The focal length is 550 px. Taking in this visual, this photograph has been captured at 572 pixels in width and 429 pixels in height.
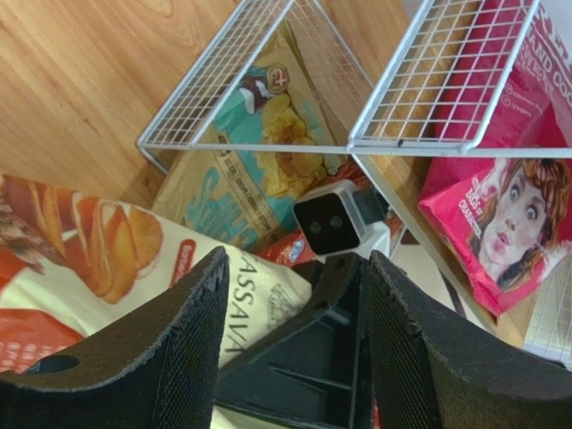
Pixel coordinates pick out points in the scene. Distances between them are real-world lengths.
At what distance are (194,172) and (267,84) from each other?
11.4 cm

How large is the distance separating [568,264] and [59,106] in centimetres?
52.6

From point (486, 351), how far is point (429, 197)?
23.9cm

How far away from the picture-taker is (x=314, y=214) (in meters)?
0.365

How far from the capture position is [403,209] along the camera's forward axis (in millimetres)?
346

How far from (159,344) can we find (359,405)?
8.82 inches

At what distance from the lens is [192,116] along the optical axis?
1.525 ft

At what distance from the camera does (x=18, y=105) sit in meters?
0.410

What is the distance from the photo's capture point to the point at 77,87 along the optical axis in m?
0.439

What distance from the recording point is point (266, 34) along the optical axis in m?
0.466

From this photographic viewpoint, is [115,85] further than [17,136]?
Yes

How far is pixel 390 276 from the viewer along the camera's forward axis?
120 mm

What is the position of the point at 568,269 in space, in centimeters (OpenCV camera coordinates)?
(30.6, 5.9, 58.3)

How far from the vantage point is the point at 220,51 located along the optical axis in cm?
51.4

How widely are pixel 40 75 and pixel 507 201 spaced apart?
360mm

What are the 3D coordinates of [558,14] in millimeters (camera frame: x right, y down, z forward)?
(326, -239, 629)

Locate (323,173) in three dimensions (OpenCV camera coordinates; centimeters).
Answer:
(4.1, -4.4, 58.0)

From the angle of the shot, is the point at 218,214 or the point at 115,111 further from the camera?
the point at 218,214

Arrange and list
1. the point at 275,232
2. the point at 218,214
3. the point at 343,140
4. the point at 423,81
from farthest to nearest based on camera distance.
the point at 343,140 → the point at 275,232 → the point at 218,214 → the point at 423,81

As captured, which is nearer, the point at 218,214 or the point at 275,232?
the point at 218,214

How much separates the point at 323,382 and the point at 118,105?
1.006 feet

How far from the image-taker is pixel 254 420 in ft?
0.834

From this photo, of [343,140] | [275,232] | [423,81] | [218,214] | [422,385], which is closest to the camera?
[422,385]
